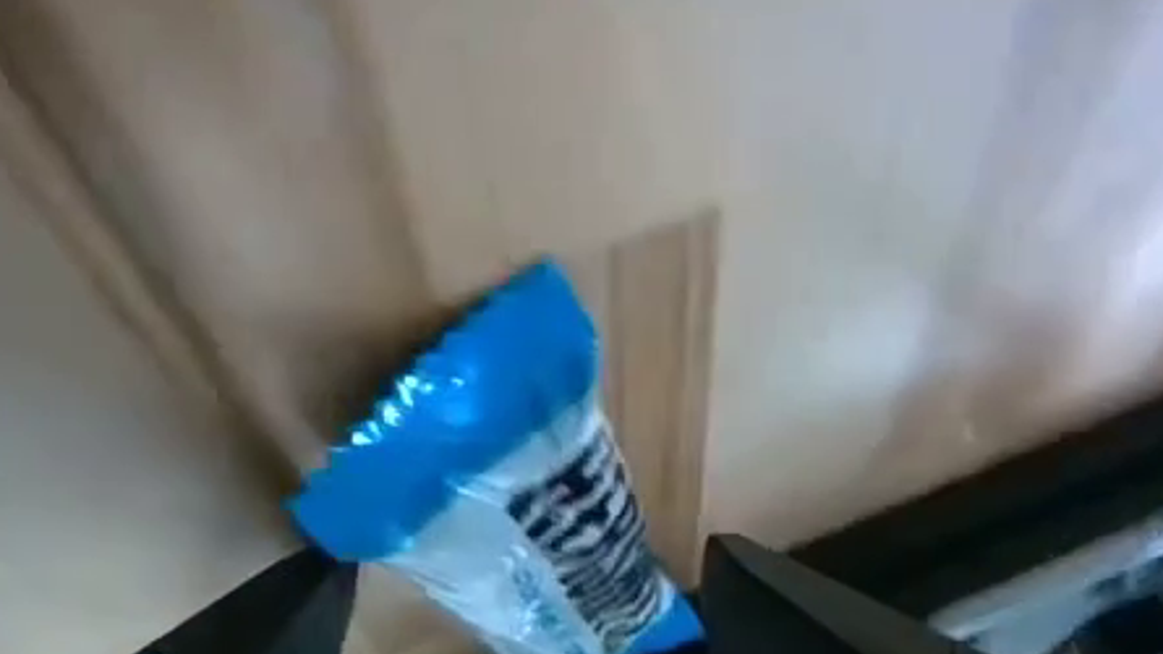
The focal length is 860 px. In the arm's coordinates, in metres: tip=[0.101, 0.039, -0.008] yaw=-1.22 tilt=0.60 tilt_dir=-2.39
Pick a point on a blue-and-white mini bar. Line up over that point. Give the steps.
Blue-and-white mini bar: at (495, 506)
Going straight down, the gripper lands at: (548, 582)
Offset right in the image ≈ -0.008 m
Offset up in the image ≈ 0.023 m
Image right, in the arm's axes = (cos(yaw), sin(yaw)) = (cos(-1.22), sin(-1.22)) = (0.344, -0.939)
Image up, in the arm's axes = (-sin(yaw), cos(yaw)) = (0.939, 0.344)
Move = offset right * image right + offset up * image up = -0.008 * (0.344, -0.939) + 0.023 * (0.939, 0.344) = (0.019, 0.015) m
New position = tip + move = (0.101, 0.039) + (0.019, 0.015) = (0.120, 0.054) m
Length of the move = sqrt(0.019^2 + 0.015^2) = 0.024 m
Lined up before moving (within 0.02 m)? 0.024 >= 0.02, so no
